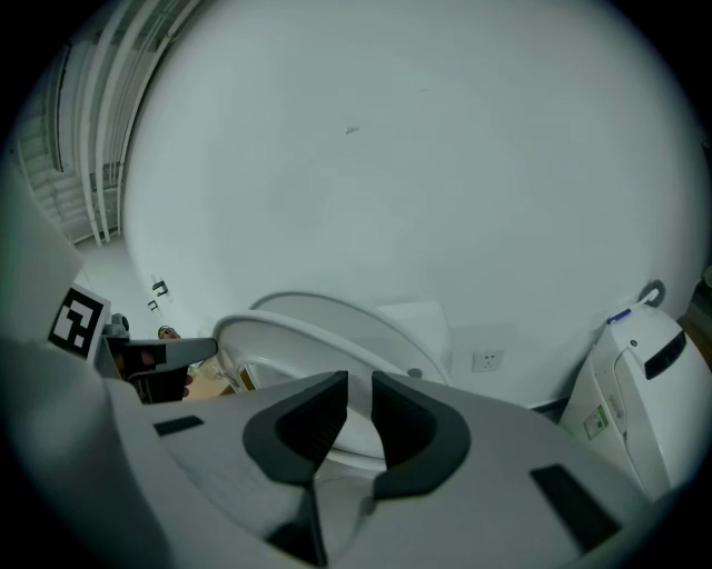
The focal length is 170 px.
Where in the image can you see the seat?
(260, 333)

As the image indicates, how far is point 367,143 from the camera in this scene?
25.7 cm

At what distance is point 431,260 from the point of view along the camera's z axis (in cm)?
31.8

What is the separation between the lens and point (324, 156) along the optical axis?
0.287 meters

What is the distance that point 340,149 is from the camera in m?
0.273

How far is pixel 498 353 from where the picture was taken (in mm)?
354

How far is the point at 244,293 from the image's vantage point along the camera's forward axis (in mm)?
536

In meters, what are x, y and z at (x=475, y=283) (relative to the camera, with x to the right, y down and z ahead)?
(0.244, -0.008, 0.308)

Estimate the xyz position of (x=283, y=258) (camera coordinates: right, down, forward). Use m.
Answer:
(-0.198, -0.077, 0.419)

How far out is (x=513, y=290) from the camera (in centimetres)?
28.5

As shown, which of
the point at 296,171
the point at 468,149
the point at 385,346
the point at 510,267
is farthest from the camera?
the point at 296,171

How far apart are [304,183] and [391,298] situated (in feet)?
1.050

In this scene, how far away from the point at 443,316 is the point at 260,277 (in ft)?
1.626

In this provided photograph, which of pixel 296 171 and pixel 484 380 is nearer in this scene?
pixel 296 171

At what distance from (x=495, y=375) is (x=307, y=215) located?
0.671 metres

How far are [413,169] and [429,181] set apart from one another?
0.122 ft

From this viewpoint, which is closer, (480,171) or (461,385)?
(480,171)

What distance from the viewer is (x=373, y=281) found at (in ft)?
1.219
